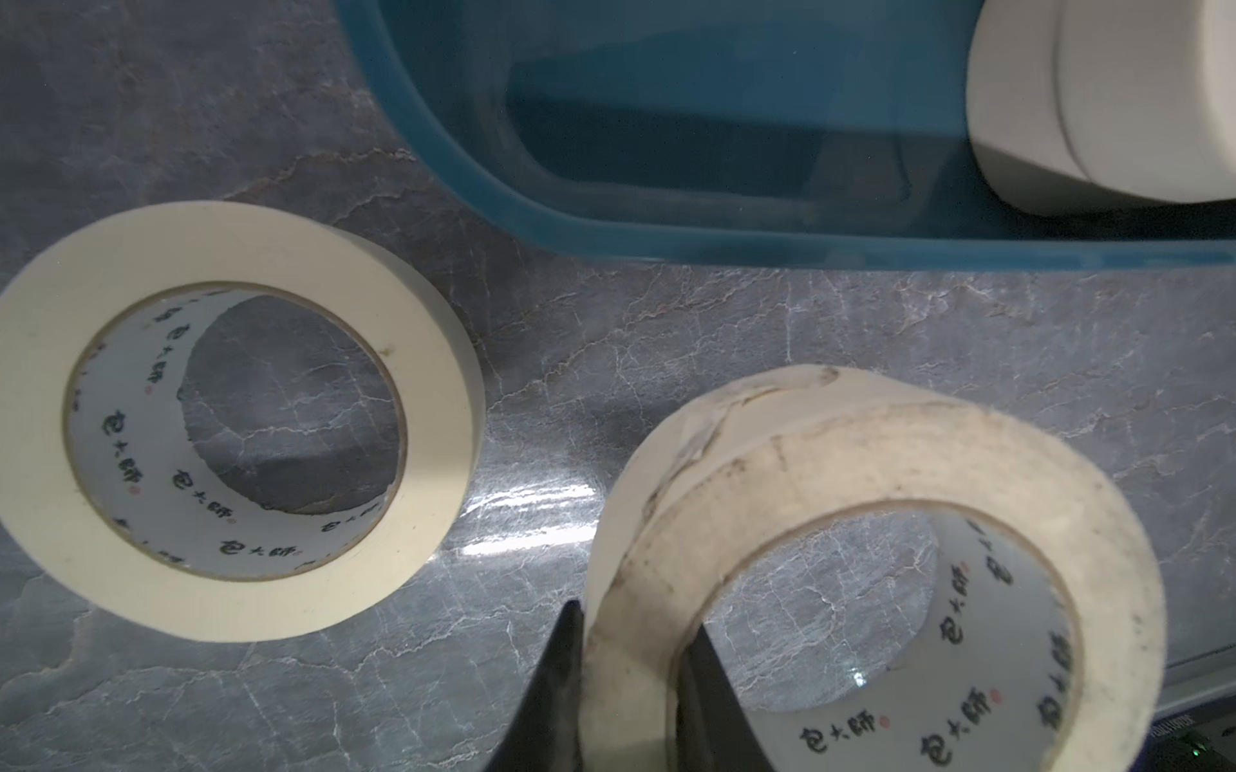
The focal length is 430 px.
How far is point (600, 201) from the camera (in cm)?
15.8
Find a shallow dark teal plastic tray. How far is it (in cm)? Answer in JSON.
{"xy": [753, 132], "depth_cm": 16.7}
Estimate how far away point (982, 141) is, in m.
0.19
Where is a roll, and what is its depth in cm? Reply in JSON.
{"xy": [122, 513], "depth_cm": 11.7}
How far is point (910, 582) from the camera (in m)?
0.23
